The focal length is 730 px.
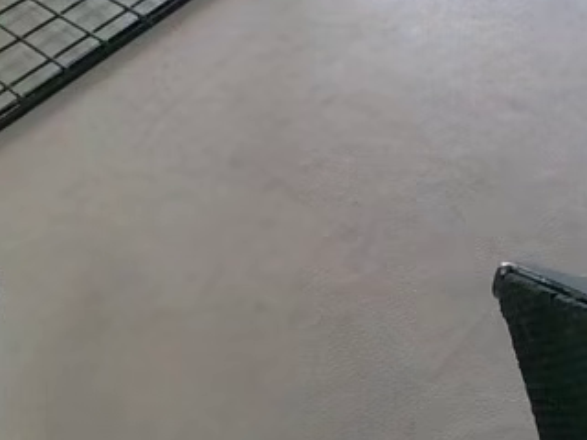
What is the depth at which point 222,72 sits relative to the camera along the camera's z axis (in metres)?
0.166

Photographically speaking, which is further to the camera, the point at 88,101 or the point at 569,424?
the point at 88,101

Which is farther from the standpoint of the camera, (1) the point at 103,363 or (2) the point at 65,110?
(2) the point at 65,110

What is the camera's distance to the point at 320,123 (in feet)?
0.525

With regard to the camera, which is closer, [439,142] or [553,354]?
[553,354]

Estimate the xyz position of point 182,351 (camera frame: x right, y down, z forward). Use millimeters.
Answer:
(-20, 23, 124)

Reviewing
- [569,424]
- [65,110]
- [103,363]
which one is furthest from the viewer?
[65,110]

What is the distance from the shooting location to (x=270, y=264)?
137mm

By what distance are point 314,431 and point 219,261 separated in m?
0.037

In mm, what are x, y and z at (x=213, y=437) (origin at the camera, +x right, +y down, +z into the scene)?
(-13, 35, 115)

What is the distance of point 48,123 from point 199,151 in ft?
0.110

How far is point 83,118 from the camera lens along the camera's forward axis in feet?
0.502

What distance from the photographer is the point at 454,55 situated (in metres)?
0.177

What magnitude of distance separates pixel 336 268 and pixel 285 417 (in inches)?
1.25

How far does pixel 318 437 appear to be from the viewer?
0.387 feet

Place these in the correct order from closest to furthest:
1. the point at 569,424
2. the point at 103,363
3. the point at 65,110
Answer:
the point at 569,424, the point at 103,363, the point at 65,110

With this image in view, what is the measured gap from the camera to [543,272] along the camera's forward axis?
0.098m

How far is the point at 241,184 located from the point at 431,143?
0.042 m

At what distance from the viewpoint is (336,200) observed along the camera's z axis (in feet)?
0.487

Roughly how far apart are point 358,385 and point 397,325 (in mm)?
14

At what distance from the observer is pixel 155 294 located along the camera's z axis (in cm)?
13.0

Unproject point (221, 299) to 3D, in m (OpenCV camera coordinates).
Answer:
(-0.014, 0.015, 0.131)

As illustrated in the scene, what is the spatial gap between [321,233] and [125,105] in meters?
0.053
